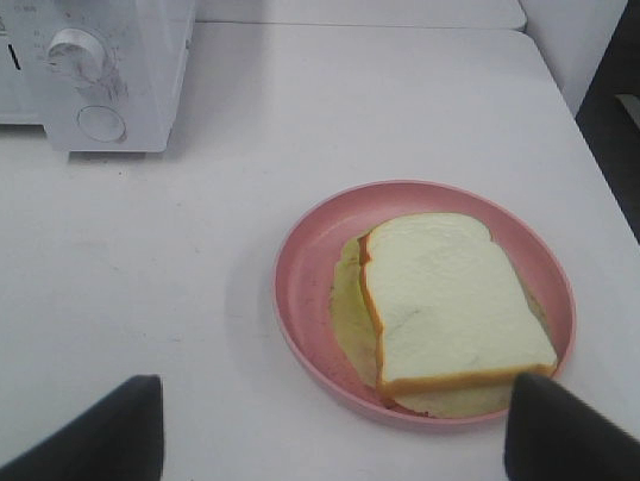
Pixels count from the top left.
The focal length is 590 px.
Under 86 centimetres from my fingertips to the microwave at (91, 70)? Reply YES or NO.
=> YES.
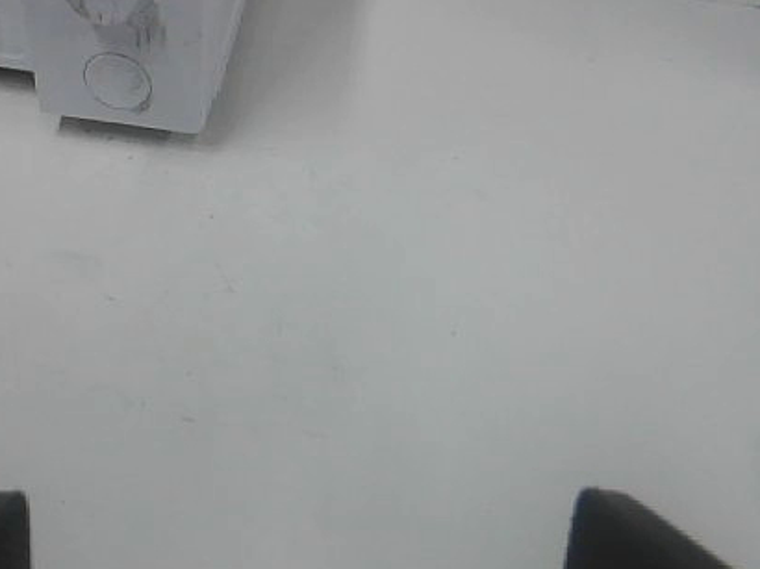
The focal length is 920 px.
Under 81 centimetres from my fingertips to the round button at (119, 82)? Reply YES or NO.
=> YES.
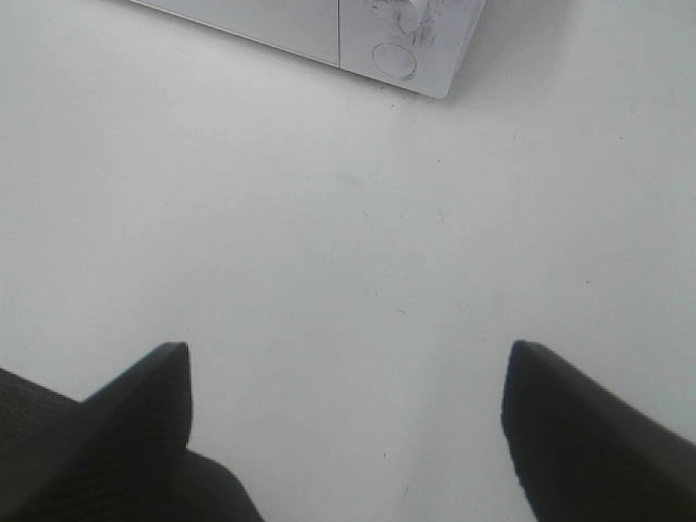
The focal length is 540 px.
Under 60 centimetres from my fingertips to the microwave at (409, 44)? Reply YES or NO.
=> YES.
